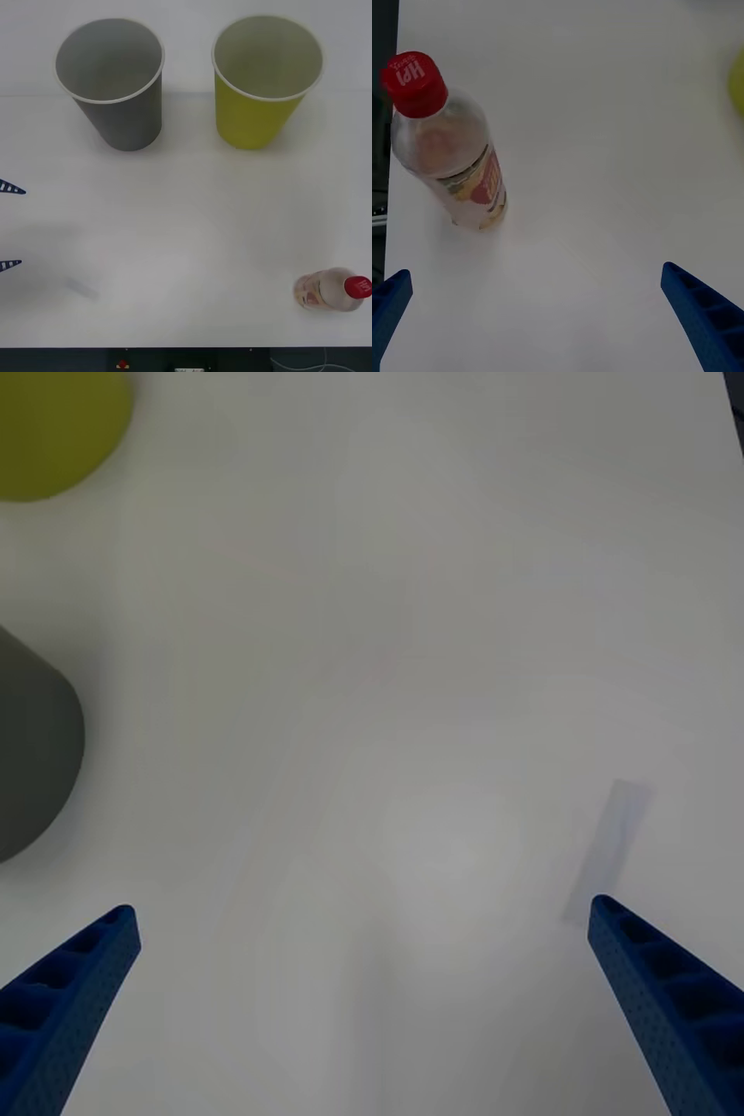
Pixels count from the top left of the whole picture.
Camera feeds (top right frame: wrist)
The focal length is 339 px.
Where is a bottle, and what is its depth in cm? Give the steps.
Location: (448, 153)
Opposite edges: (410, 172), (478, 109)
Size in pixels = sqrt((478 - 410)^2 + (172 - 109)^2) = 93 px
Physical size: about 6.1 cm
Distance from the camera = focal length * physical size / size in pixels = 339 * 6.1 / 93 = 22.2 cm
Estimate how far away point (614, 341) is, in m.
0.308
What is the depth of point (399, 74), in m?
0.177
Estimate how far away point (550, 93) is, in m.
0.421
